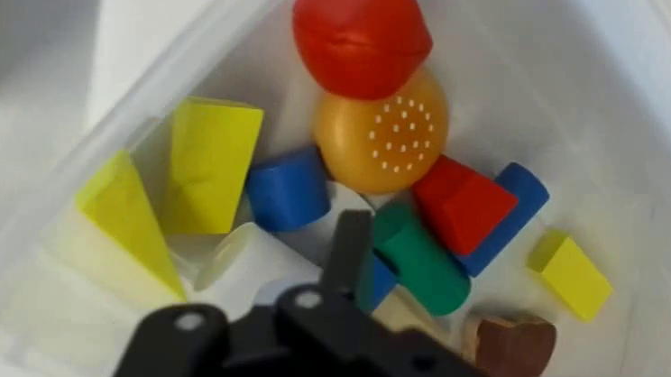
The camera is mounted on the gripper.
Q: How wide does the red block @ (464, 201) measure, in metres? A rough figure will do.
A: 0.04
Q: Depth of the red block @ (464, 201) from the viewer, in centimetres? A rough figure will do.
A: 32
